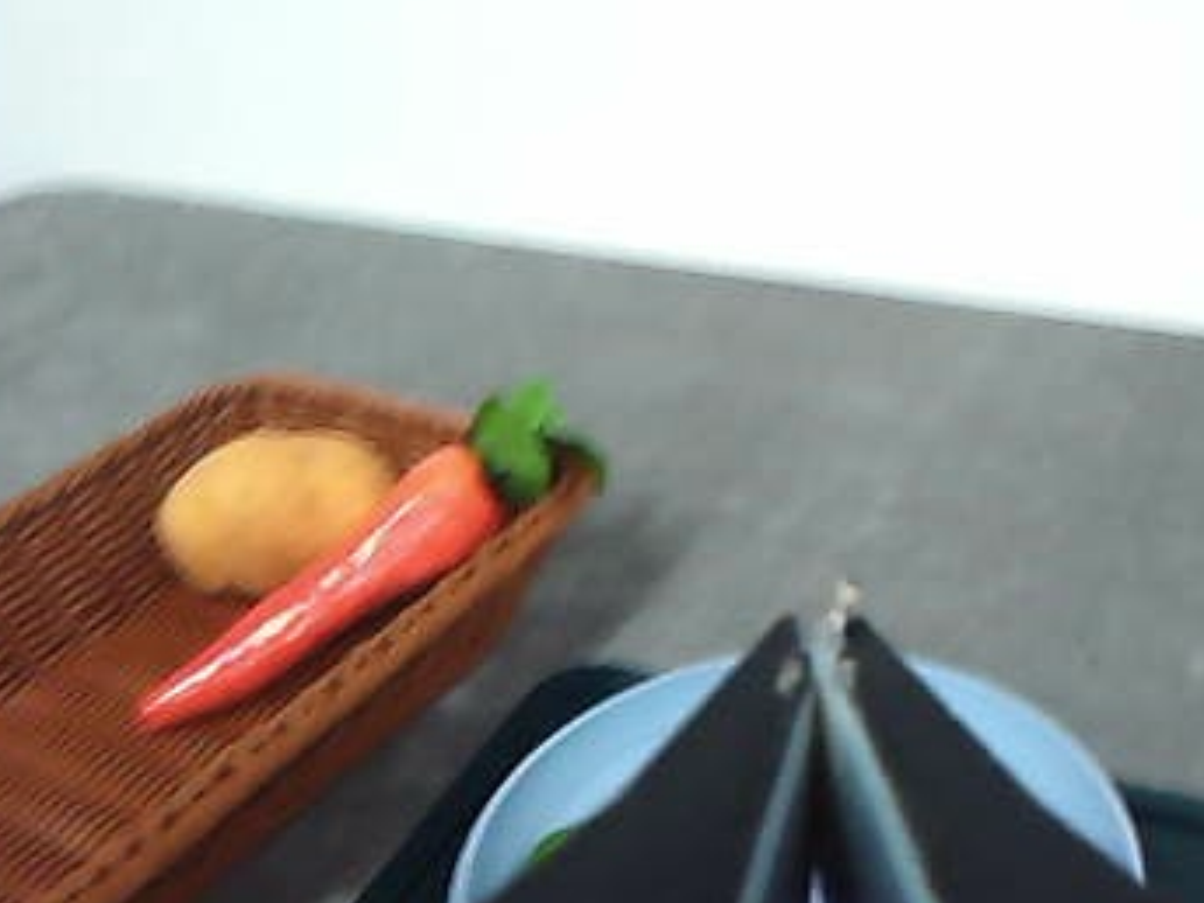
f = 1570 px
Suppose a coordinate system puts the pepper at (477, 481) at a higher x than the tan potato. Toward which image side, left or right, does x increase?
=> right
If the tan potato is dragged toward the pepper at (477, 481), which side of the tan potato trails, left or right?
=> left
